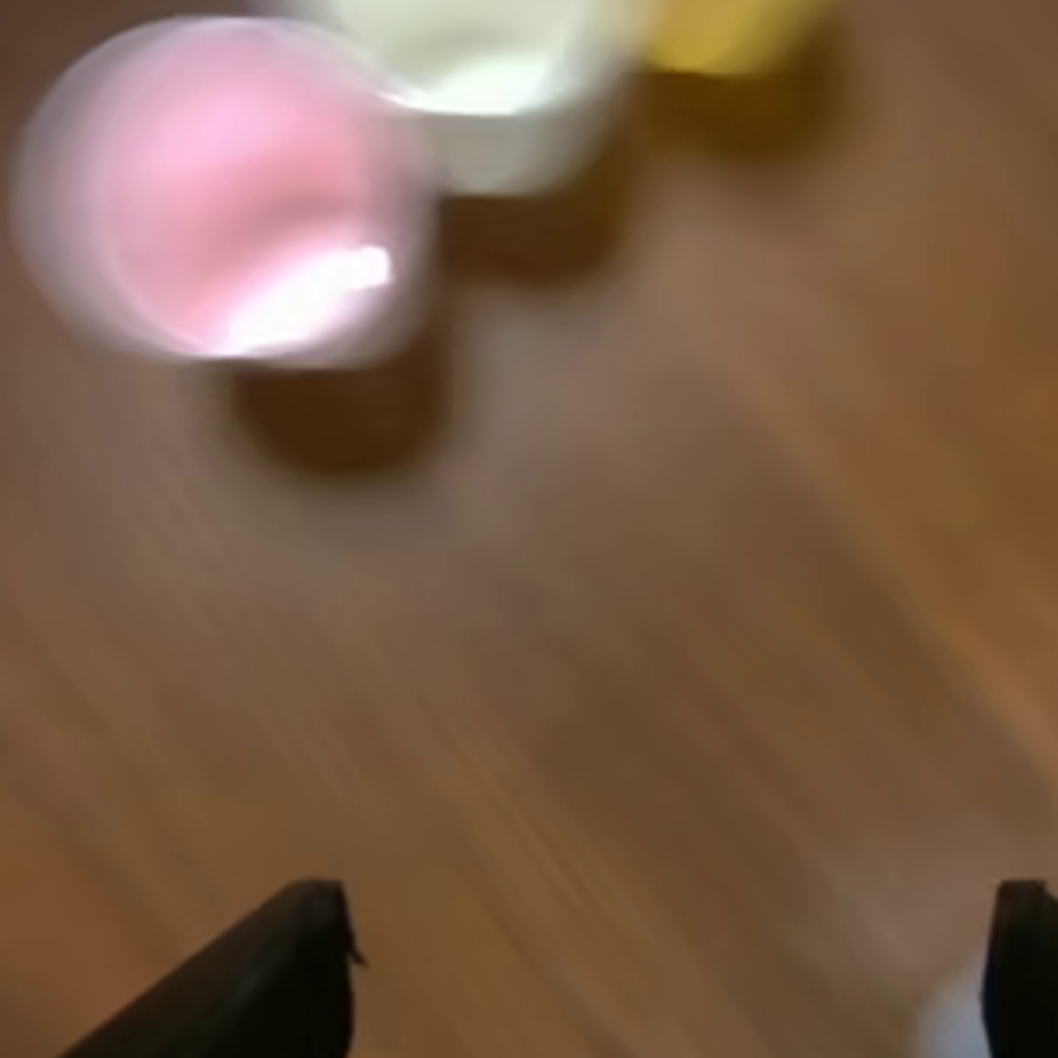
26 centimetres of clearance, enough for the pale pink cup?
yes
